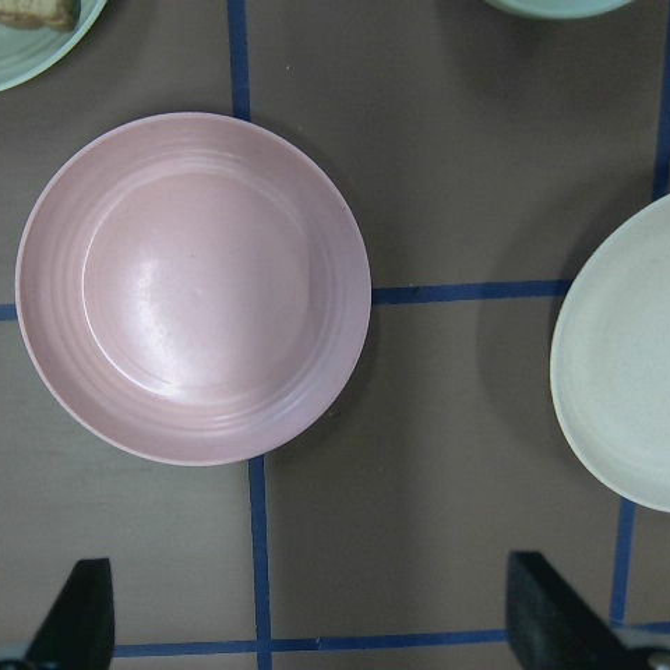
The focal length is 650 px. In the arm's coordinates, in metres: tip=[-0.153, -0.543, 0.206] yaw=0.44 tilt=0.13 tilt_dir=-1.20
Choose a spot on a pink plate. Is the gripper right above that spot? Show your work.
Pink plate: pixel (193, 289)
Spot straight below the gripper: (278, 344)
Error right in the image ≈ -0.050 m
Error up in the image ≈ 0.034 m
Image right, in the arm's axes = (cos(yaw), sin(yaw)) = (cos(0.44), sin(0.44)) = (0.905, 0.426)
Image up, in the arm's axes = (-sin(yaw), cos(yaw)) = (-0.426, 0.905)
Move = error right × image right + error up × image up = -0.050 × (0.905, 0.426) + 0.034 × (-0.426, 0.905) = (-0.060, 0.009) m
Target = tip + move = (-0.153, -0.543) + (-0.060, 0.009) = (-0.213, -0.534) m
Length of the move = √((-0.060)² + 0.009²) = 0.061 m
Lined up (within 0.02 m)? 0.061 ≥ 0.02, so no
